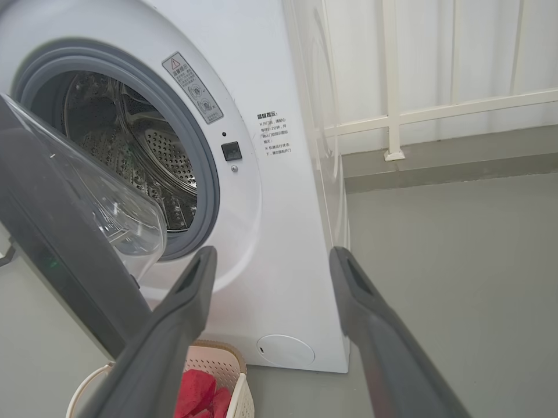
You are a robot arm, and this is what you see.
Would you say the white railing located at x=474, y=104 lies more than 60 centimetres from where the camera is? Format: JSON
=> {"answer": true}
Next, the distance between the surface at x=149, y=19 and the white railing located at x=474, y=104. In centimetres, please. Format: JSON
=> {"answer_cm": 104.7}
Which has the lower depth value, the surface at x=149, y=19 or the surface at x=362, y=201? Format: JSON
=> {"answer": "surface at x=149, y=19"}
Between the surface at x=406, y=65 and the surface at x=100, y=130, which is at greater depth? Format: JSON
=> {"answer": "surface at x=406, y=65"}
